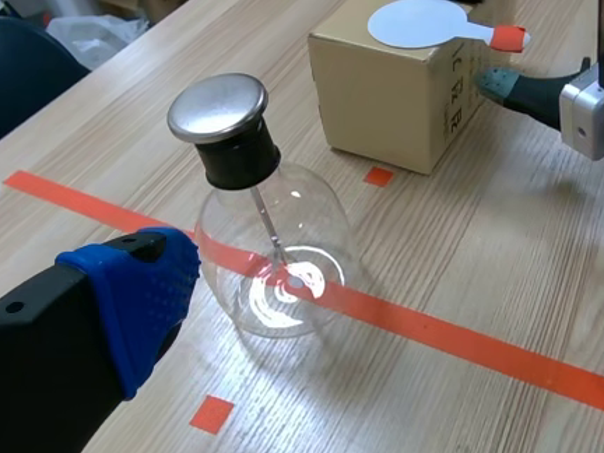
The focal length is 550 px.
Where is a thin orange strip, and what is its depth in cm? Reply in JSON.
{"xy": [599, 392], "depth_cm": 29.9}
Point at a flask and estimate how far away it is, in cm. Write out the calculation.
Location: (273, 235)
Edge pixels: (197, 224), (327, 185)
Size in the image = sqrt((327 - 197)^2 + (224 - 185)^2) = 136 px
Actual size: about 7.6 cm
Distance = focal length * actual size / size in the image = 550 * 7.6 / 136 = 30.7 cm
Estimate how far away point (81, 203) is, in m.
0.455
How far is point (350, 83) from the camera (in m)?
0.405
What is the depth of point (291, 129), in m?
0.489
